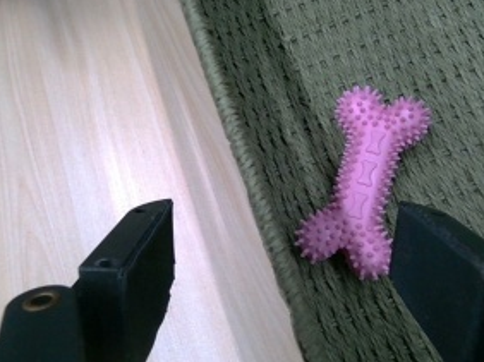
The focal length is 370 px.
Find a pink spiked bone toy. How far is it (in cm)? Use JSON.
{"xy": [385, 127], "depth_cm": 22.6}
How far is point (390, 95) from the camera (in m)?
0.26
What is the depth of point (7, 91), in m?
0.32
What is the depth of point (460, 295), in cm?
7.3
